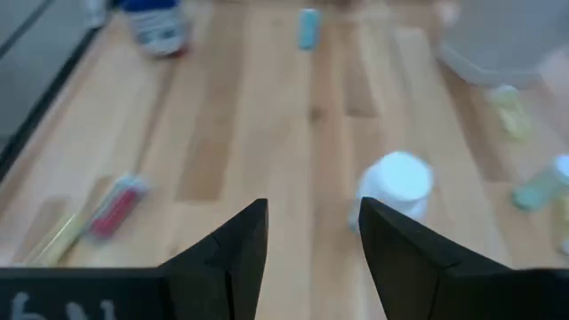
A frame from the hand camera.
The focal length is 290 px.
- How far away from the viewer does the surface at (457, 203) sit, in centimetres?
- 28.1 centimetres.
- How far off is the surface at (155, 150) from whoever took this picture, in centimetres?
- 31.8 centimetres.
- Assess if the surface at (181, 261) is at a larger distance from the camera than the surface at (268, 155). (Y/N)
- N.
